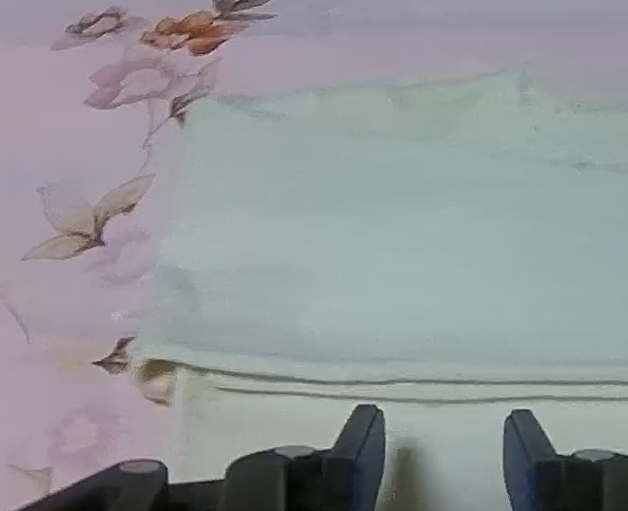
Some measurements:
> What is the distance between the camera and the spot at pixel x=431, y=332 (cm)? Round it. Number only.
22
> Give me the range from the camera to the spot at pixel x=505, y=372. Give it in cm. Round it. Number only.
21
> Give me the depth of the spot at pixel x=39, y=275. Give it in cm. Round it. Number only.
26
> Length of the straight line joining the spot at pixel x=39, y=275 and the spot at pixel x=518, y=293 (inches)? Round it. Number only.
7
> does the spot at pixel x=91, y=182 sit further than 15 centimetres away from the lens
yes
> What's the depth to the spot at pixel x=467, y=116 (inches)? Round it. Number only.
12
